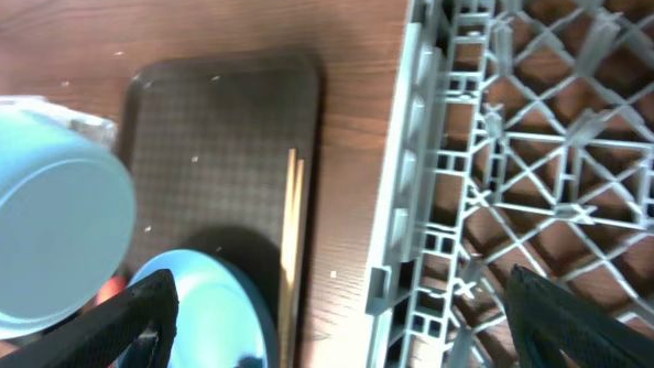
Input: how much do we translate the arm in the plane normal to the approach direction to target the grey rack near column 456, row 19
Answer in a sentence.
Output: Pointing the fingers straight at the grey rack near column 456, row 19 calls for a shift of 93 mm right and 60 mm up.
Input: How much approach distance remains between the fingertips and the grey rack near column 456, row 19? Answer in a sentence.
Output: Only counting the approach direction, the grey rack near column 456, row 19 is forward of the fingertip plane by 255 mm.
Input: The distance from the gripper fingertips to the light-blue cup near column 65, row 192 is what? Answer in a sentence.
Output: Measured at the fingertips, my distance to the light-blue cup near column 65, row 192 is 161 mm.
